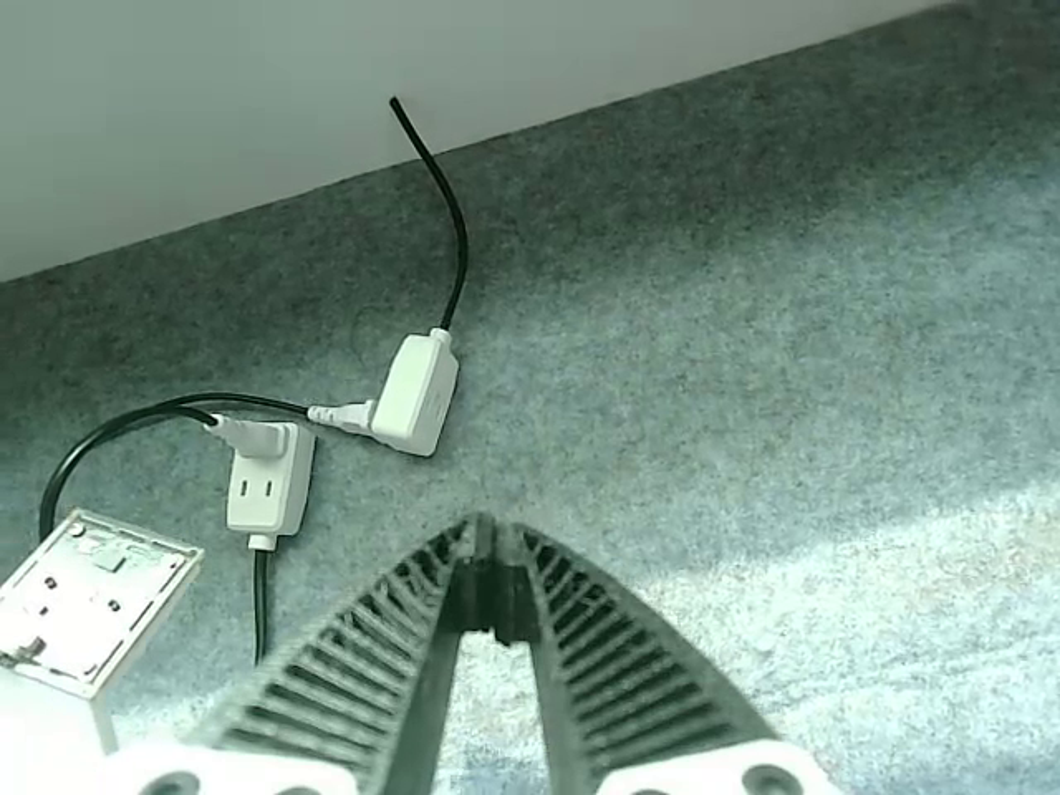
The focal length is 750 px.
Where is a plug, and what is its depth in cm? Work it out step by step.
Pixel: (267, 487)
Opposite edges: (260, 548), (277, 423)
Span in pixels = √((277 - 260)² + (548 - 423)²) = 126 px
Physical span ≈ 5.6 cm
Distance from the camera = focal length · physical span / span in pixels = 750 · 5.6 / 126 = 33.3 cm
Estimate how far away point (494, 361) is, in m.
0.356
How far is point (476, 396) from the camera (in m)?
0.351
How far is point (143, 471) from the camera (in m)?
0.365
